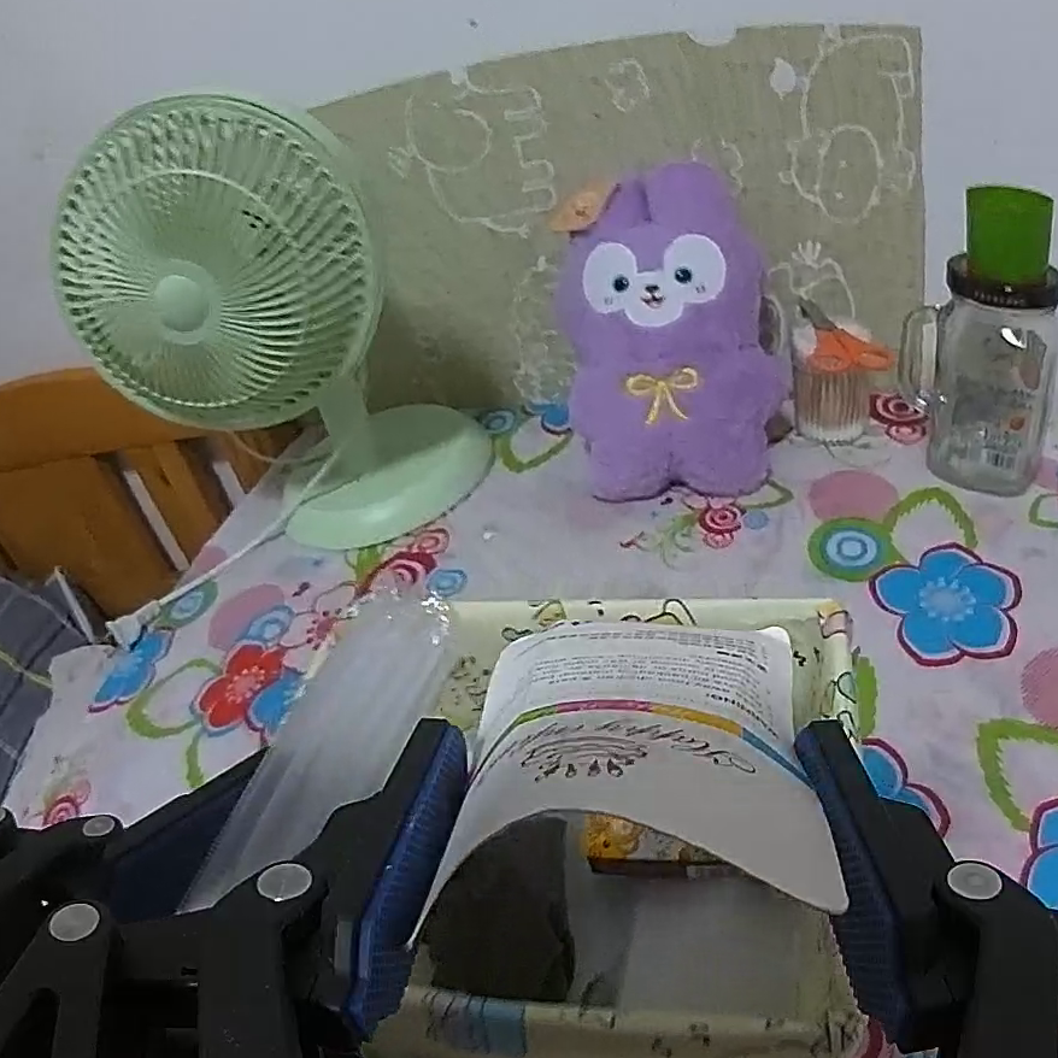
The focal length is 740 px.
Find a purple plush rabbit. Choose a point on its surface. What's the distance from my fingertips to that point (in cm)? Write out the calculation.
Where the fingertips would meet: pixel (635, 753), depth ≈ 12.9 cm
Purple plush rabbit: pixel (658, 297), depth ≈ 43.8 cm
Ahead = object depth - fingertip depth = 43.8 - 12.9 = 30.9 cm
Right of the fingertips ≈ 1.7 cm
Down from the fingertips ≈ -19.1 cm
Distance = √(ahead² + right² + down²) = √(30.9² + 1.7² + (-19.1)²) = 36.4 cm
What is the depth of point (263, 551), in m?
0.508
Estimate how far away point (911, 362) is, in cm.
45.0
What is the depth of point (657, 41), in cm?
41.4
